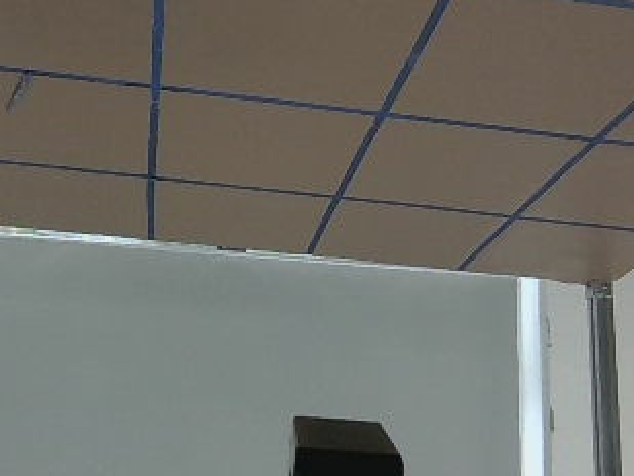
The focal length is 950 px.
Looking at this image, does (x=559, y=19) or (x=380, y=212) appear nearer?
(x=559, y=19)

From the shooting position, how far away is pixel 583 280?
152.2cm

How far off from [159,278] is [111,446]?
45.7 cm

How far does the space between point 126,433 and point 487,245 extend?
1.364 metres

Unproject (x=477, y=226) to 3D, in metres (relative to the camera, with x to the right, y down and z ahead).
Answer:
(0.221, -0.015, 1.319)

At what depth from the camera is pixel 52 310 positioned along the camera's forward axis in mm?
2461

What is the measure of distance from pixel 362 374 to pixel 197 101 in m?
1.668

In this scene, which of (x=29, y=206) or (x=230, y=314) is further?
(x=230, y=314)

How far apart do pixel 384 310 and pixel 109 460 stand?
0.837 m

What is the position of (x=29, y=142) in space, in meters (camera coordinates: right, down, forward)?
(-0.337, -0.112, 1.111)

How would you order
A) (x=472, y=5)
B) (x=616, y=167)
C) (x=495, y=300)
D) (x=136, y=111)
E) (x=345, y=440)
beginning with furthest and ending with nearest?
1. (x=495, y=300)
2. (x=616, y=167)
3. (x=136, y=111)
4. (x=472, y=5)
5. (x=345, y=440)

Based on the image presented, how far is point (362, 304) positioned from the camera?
8.571 feet

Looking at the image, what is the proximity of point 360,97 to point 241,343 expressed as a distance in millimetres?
1624

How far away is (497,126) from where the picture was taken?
1.032 m

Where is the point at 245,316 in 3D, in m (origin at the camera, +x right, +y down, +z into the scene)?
(-0.194, 0.213, 2.546)

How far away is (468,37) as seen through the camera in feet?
2.865

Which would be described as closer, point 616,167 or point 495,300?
point 616,167

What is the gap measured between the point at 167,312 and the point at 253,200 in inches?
51.89

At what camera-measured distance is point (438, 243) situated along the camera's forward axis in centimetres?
138.9

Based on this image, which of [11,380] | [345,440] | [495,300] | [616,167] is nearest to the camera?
[345,440]

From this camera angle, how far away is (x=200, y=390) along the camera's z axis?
2481mm

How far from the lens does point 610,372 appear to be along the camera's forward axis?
1.461 m

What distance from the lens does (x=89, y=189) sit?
1245mm
